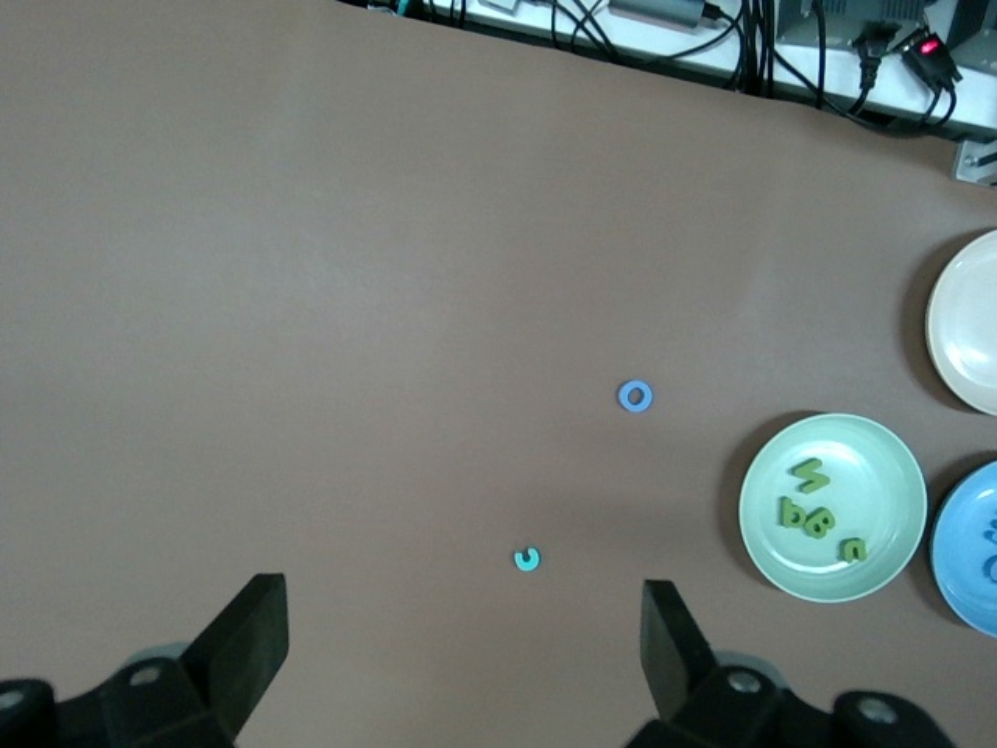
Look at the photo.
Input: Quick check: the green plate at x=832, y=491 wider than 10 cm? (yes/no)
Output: Yes
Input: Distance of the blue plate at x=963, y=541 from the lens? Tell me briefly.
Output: Somewhere near 64.6 cm.
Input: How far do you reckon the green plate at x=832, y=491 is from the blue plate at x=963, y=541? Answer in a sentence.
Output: They're about 15.4 cm apart.
